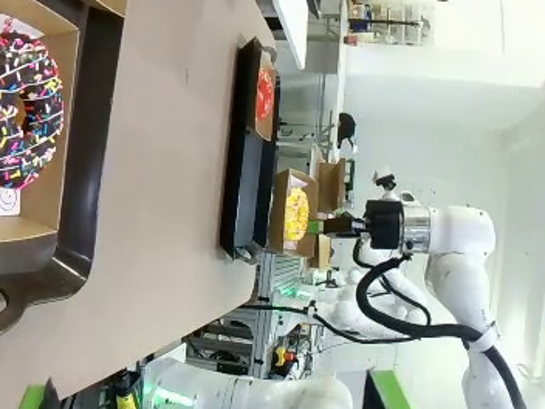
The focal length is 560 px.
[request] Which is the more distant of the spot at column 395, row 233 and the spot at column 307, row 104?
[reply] The spot at column 307, row 104.
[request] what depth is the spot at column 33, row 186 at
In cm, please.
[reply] About 36.5 cm.
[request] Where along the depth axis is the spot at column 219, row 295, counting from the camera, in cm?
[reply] About 98.4 cm.
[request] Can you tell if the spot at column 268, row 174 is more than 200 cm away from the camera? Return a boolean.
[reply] False
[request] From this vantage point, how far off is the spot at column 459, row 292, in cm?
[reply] About 97.3 cm.
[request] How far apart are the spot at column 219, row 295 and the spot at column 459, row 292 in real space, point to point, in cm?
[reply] About 43.3 cm.
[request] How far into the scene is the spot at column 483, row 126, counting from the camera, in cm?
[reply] About 474.9 cm.
